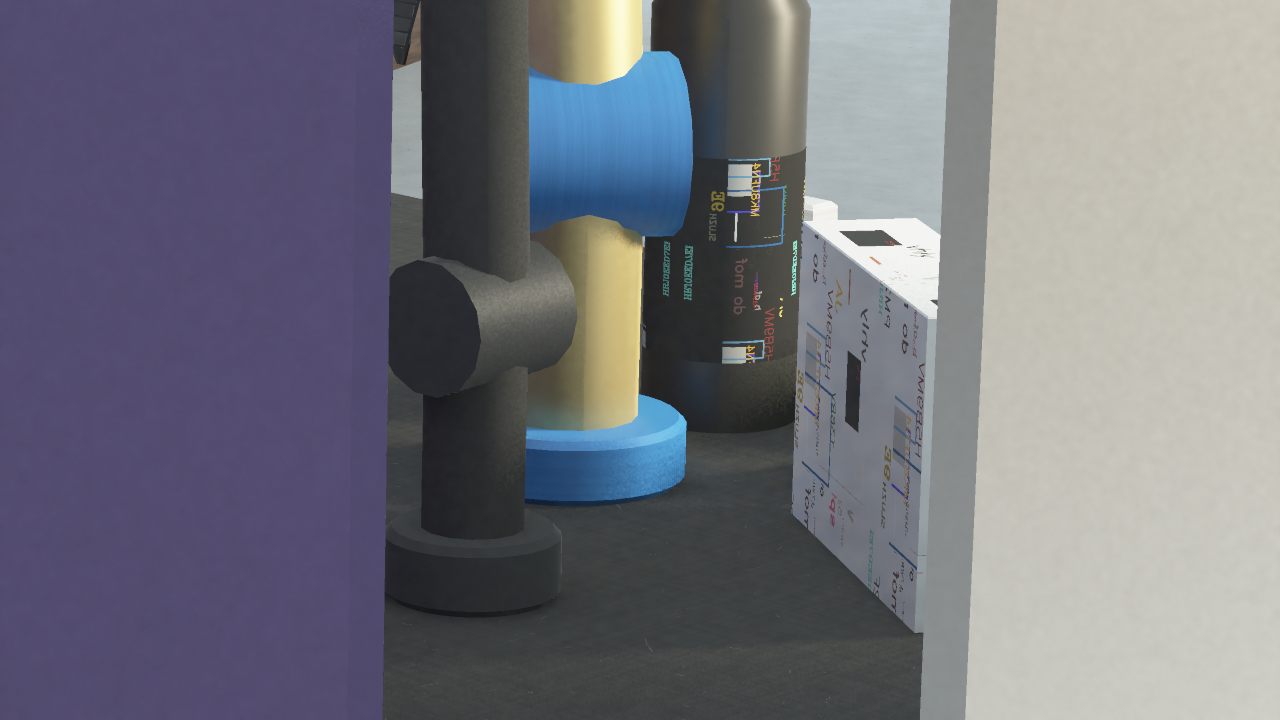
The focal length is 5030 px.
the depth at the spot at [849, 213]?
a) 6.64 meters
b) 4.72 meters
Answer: a) 6.64 meters
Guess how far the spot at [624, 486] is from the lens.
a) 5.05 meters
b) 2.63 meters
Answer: b) 2.63 meters
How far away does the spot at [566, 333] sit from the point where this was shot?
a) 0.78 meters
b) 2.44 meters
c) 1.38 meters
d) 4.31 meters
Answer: b) 2.44 meters
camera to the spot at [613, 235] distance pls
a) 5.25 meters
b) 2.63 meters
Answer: b) 2.63 meters
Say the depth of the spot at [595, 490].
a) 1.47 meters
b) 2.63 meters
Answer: b) 2.63 meters
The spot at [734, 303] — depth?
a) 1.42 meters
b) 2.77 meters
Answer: b) 2.77 meters
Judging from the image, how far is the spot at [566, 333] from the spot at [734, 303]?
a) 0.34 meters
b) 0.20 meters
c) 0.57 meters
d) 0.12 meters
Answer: a) 0.34 meters
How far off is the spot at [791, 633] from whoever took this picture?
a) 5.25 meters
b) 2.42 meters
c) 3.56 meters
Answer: b) 2.42 meters
